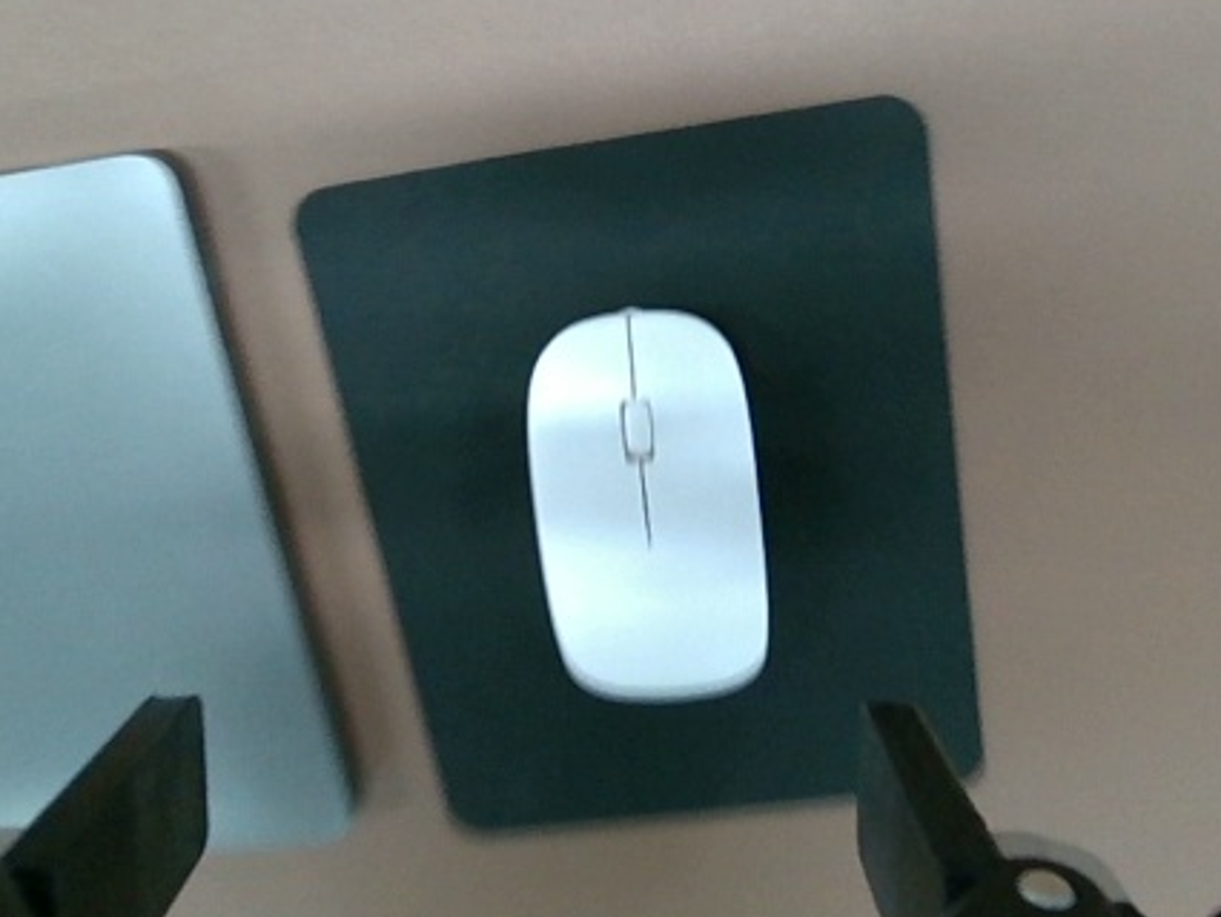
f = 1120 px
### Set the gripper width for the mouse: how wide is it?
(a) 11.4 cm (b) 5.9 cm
b

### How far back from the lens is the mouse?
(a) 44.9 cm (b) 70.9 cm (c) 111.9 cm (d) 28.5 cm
d

